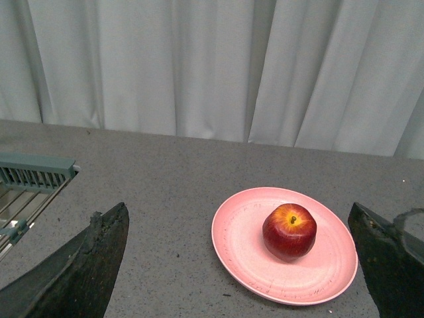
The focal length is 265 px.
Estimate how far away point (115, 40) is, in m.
0.62
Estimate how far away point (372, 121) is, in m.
0.66
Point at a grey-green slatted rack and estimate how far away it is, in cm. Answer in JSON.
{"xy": [34, 173], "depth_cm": 62.1}
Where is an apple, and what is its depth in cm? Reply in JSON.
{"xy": [290, 232], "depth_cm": 37.4}
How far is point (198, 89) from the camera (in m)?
0.68
